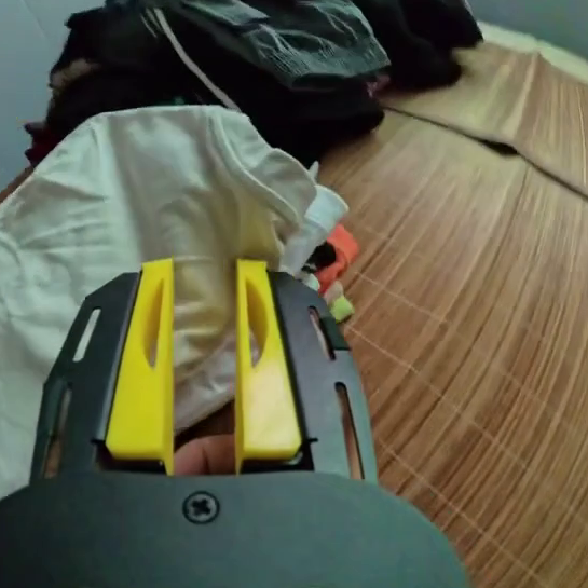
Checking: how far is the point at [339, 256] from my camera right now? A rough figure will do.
26 centimeters
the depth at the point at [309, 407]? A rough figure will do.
7 centimeters
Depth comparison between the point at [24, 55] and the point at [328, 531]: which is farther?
the point at [24, 55]
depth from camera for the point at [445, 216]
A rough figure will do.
34 centimeters
